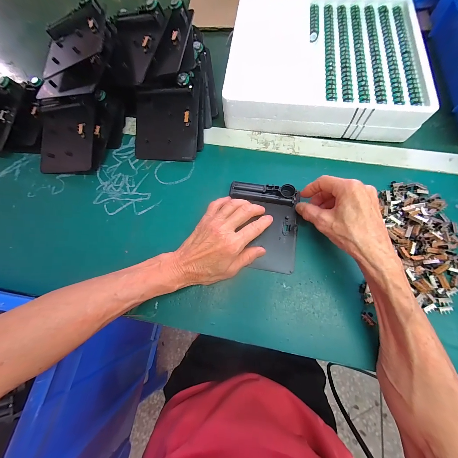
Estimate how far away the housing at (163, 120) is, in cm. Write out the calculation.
Endpoints: (191, 79), (191, 160)
Physical size ≈ 13.7 cm
Apparent size = 160 - 79 = 81 px
Focal length ≈ 200 px
Distance = focal length · physical size / apparent size = 200 · 13.7 / 81 = 33.8 cm
